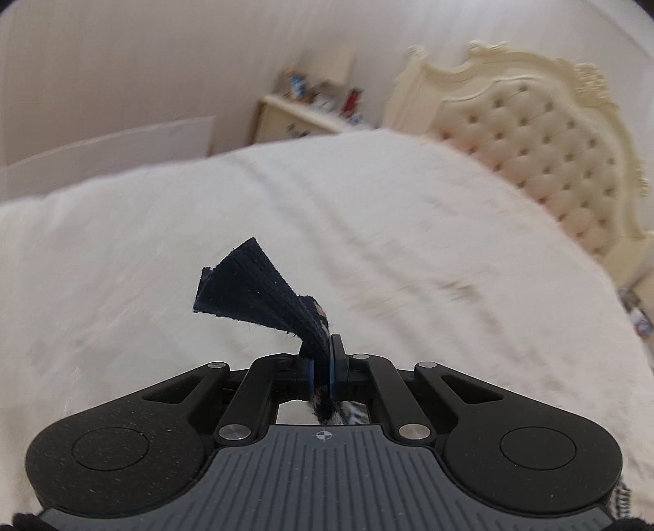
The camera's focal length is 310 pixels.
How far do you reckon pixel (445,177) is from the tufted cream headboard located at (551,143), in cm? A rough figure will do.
68 cm

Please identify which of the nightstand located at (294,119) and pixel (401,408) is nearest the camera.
Pixel (401,408)

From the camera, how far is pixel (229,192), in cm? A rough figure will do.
39 cm

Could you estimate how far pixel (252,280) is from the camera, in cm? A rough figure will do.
9 cm

